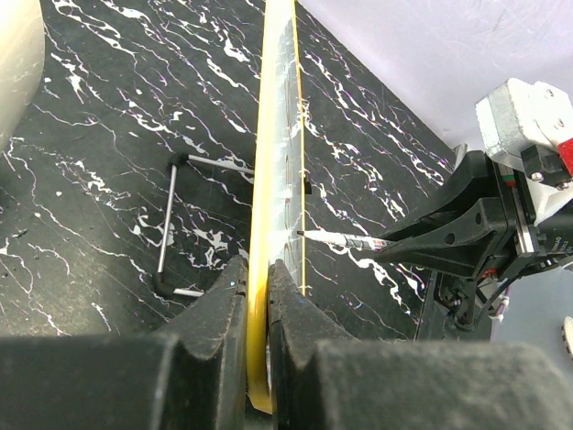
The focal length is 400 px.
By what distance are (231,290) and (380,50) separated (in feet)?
2.402

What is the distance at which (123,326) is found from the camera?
0.319 m

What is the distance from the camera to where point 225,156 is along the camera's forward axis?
45.8 centimetres

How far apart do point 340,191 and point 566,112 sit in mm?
338

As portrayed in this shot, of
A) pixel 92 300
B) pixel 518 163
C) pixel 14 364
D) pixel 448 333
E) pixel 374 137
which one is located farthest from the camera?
pixel 374 137

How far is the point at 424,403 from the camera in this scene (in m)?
0.030

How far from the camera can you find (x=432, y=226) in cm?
31.9

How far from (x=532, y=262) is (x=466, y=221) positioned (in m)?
0.072

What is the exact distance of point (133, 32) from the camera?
0.461 m

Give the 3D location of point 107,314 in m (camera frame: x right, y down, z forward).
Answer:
(-0.148, 0.082, 0.317)

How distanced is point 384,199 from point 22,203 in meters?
0.456

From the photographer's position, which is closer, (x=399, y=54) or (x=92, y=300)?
(x=92, y=300)

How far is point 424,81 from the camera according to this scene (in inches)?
29.22

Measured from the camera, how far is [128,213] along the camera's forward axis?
36.3cm

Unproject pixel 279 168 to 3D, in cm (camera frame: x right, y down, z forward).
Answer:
(-0.3, -1.7, 14.8)

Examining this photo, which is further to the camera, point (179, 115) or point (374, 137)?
point (374, 137)

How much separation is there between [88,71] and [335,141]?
335mm

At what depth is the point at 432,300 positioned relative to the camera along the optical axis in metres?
0.553

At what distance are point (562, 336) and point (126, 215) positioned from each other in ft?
2.439

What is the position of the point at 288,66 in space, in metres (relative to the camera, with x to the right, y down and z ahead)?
(0.001, -0.065, 0.175)

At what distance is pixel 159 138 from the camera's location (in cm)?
41.8

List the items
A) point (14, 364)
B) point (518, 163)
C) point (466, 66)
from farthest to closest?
point (466, 66) > point (518, 163) > point (14, 364)

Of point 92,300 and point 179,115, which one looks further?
point 179,115
